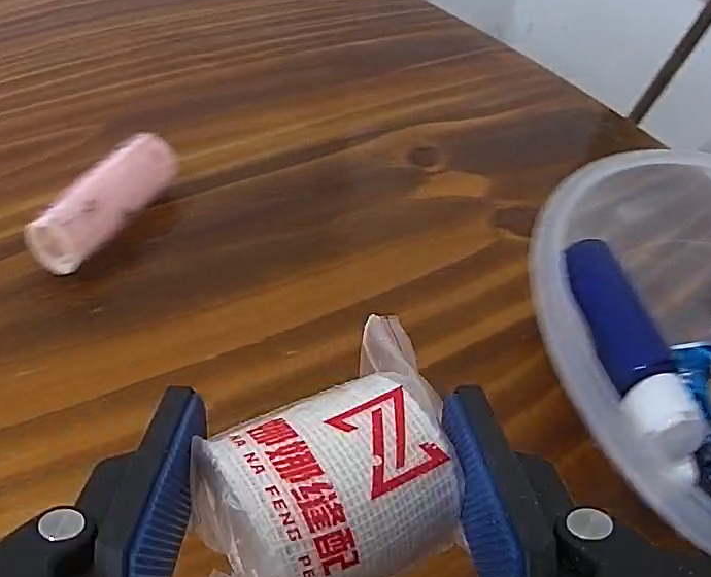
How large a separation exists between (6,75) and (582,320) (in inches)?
14.18

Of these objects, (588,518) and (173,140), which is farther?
(173,140)

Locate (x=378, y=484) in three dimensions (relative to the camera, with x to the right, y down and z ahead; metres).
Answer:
(0.004, 0.031, 0.098)

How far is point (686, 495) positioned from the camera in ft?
0.486

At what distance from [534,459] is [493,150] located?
9.97 inches

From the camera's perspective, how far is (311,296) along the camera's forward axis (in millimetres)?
238

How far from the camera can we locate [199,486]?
0.101m

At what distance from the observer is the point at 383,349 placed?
0.127 m

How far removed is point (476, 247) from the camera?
0.268 m

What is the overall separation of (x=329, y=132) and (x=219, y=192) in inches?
2.93

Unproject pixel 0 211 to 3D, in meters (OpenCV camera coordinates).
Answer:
(-0.160, -0.033, 0.255)

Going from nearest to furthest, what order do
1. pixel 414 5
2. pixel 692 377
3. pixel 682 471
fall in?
1. pixel 682 471
2. pixel 692 377
3. pixel 414 5

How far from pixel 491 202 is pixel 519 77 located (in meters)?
0.152

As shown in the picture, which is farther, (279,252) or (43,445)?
(279,252)

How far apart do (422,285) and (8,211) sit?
0.185 m

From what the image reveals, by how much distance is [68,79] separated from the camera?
1.129 feet

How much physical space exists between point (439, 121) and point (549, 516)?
288mm

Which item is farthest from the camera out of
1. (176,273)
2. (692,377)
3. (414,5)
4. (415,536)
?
(414,5)

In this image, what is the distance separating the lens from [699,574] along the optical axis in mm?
70

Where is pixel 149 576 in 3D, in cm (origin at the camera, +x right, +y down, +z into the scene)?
(-2.7, 3.9, 7.5)

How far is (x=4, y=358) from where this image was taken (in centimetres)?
20.0

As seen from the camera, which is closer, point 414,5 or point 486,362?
point 486,362

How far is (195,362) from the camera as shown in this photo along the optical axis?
211 millimetres
